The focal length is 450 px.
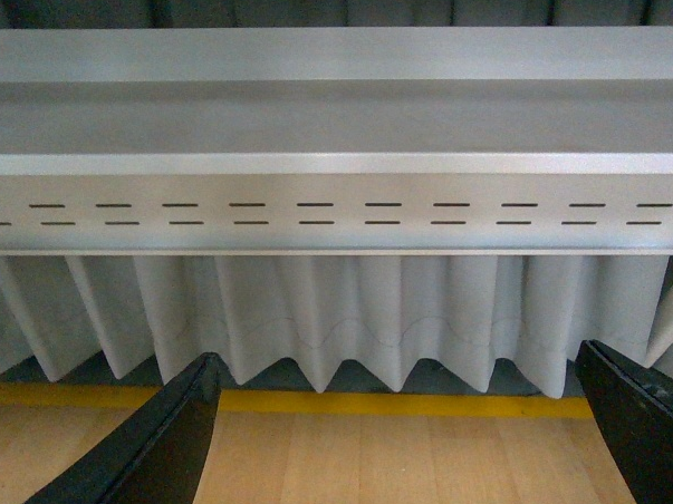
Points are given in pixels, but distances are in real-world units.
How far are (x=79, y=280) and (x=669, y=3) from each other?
95.2 cm

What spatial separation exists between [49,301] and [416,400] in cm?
68.3

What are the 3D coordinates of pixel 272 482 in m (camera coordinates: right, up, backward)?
(-0.101, -0.367, -0.700)

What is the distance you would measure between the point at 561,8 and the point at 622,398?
66.8 cm

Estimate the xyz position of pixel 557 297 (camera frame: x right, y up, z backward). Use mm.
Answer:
(348, -71, -691)

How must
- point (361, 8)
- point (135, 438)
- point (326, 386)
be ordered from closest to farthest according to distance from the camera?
point (135, 438) → point (361, 8) → point (326, 386)

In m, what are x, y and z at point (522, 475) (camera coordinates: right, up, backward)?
(0.300, -0.361, -0.702)

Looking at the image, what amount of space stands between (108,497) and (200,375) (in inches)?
1.14

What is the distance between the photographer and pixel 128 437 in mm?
72

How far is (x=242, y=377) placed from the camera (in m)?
0.791

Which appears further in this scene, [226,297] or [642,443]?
[226,297]

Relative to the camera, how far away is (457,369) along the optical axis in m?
0.787

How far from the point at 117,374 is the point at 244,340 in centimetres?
24.7

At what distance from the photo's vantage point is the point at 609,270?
27.33 inches

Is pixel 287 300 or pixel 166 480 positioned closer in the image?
pixel 166 480

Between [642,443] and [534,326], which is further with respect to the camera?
[534,326]

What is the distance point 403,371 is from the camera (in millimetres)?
805

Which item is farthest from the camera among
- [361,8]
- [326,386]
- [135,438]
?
[326,386]

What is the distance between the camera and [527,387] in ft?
2.706

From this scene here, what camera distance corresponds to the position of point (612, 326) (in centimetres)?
71.3

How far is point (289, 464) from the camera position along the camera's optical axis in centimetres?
72.7

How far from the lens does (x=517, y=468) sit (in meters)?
0.713

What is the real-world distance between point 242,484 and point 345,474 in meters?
0.164
